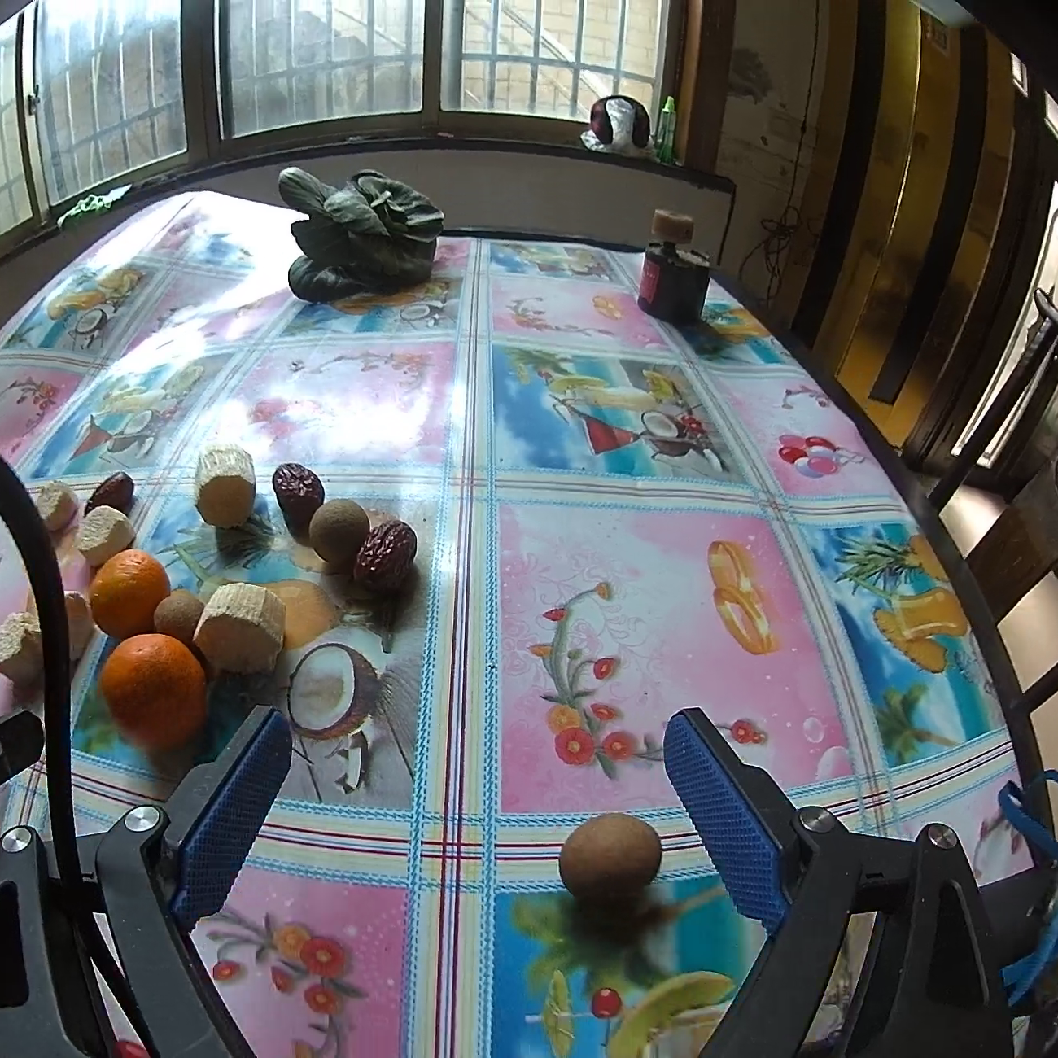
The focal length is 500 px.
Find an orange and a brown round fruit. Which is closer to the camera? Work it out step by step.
Orange: at (150, 681), depth ≈ 11.8 cm
Brown round fruit: at (340, 526), depth ≈ 17.1 cm
Compare the depths: 11.8 < 17.1
Answer: orange
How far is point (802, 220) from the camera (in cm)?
86.8
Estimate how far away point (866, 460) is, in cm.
23.2
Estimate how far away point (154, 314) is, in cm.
33.0
